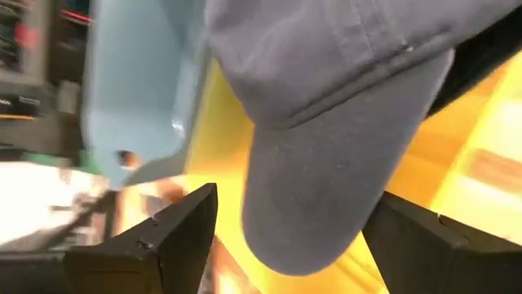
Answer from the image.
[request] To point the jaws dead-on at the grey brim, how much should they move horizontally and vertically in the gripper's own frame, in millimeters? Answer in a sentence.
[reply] To aim the arm at the grey brim, jog it 10 millimetres to the right and 18 millimetres up.
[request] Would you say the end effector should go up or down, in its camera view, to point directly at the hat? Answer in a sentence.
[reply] In my own camera frame, to point at the hat I have to go up.
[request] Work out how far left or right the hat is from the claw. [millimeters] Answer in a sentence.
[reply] To line the gripper up with the hat, it needs to move 12 millimetres to the right.
